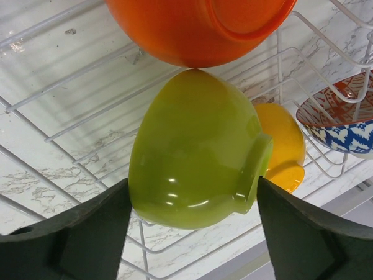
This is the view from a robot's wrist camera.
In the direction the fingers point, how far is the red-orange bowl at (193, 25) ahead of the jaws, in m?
0.027 m
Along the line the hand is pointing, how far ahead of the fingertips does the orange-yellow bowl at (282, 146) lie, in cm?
5.9 cm
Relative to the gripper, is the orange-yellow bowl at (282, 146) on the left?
No
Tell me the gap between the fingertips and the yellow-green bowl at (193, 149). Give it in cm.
3.9 cm
